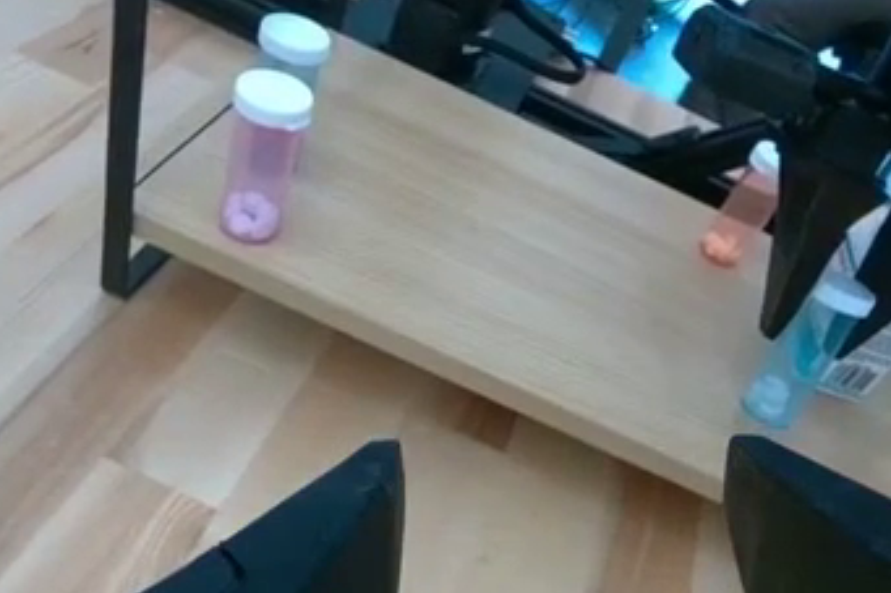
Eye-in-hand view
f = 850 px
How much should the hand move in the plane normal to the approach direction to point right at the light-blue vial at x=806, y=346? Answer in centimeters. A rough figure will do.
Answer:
11 right, 6 down
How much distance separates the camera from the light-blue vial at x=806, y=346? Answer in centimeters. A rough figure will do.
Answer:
33
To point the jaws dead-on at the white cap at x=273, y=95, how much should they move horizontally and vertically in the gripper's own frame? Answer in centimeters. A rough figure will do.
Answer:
8 left, 3 up
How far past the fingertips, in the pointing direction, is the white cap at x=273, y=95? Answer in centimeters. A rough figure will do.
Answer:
20
